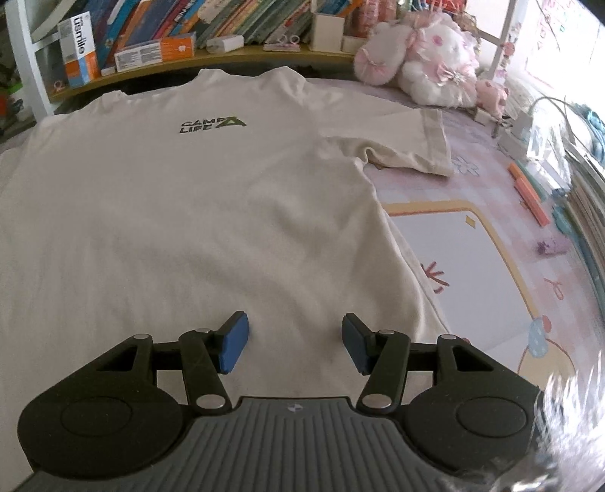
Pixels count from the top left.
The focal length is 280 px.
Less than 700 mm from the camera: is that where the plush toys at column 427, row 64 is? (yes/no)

Yes.

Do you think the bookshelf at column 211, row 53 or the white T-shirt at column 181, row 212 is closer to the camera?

The white T-shirt.

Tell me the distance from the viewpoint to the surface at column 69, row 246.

190 mm.

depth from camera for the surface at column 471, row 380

56 mm.

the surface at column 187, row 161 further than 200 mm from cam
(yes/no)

Yes.

